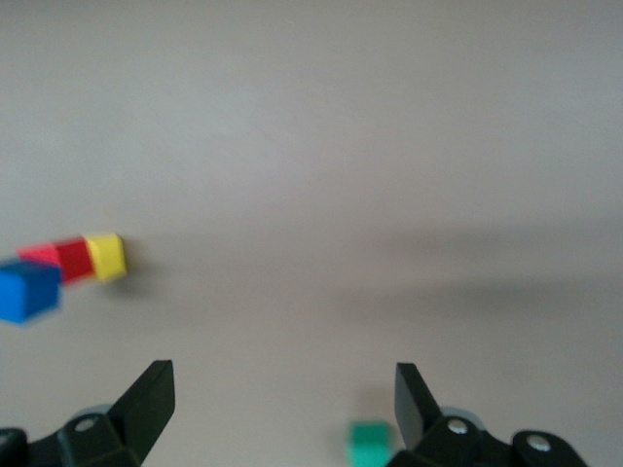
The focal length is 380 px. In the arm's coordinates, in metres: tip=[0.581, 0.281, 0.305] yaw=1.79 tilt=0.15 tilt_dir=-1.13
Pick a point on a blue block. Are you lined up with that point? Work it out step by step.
Blue block: at (29, 284)
Where the gripper would land: (338, 246)
Error right in the picture: about -0.298 m
Error up in the picture: about -0.017 m
Picture right, in the arm's axes = (cos(yaw), sin(yaw)) = (cos(1.79), sin(1.79)) = (-0.217, 0.976)
Picture up, in the arm's axes = (-sin(yaw), cos(yaw)) = (-0.976, -0.217)
Move = error right * picture right + error up * picture up = -0.298 * (-0.217, 0.976) + (-0.017) * (-0.976, -0.217) = (0.081, -0.287) m
New position = tip + move = (0.581, 0.281) + (0.081, -0.287) = (0.662, -0.006) m
Distance to move = sqrt(0.081^2 + (-0.287)^2) = 0.298 m
Lined up (within 0.02 m)? 0.298 >= 0.02, so no
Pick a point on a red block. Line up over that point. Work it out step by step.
Red block: at (68, 255)
Where the gripper would land: (338, 246)
Error right in the picture: about -0.301 m
Error up in the picture: about 0.001 m
Picture right, in the arm's axes = (cos(yaw), sin(yaw)) = (cos(1.79), sin(1.79)) = (-0.217, 0.976)
Picture up, in the arm's axes = (-sin(yaw), cos(yaw)) = (-0.976, -0.217)
Move = error right * picture right + error up * picture up = -0.301 * (-0.217, 0.976) + 0.001 * (-0.976, -0.217) = (0.064, -0.294) m
New position = tip + move = (0.581, 0.281) + (0.064, -0.294) = (0.645, -0.013) m
Distance to move = sqrt(0.064^2 + (-0.294)^2) = 0.301 m
Lined up to begin with (within 0.02 m)? 0.301 >= 0.02, so no
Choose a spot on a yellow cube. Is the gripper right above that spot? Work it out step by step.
Yellow cube: at (104, 247)
Where the gripper would land: (338, 246)
Error right in the picture: about -0.294 m
Error up in the picture: about 0.002 m
Picture right, in the arm's axes = (cos(yaw), sin(yaw)) = (cos(1.79), sin(1.79)) = (-0.217, 0.976)
Picture up, in the arm's axes = (-sin(yaw), cos(yaw)) = (-0.976, -0.217)
Move = error right * picture right + error up * picture up = -0.294 * (-0.217, 0.976) + 0.002 * (-0.976, -0.217) = (0.062, -0.287) m
New position = tip + move = (0.581, 0.281) + (0.062, -0.287) = (0.643, -0.006) m
Distance to move = sqrt(0.062^2 + (-0.287)^2) = 0.294 m
Lined up (within 0.02 m)? 0.294 >= 0.02, so no
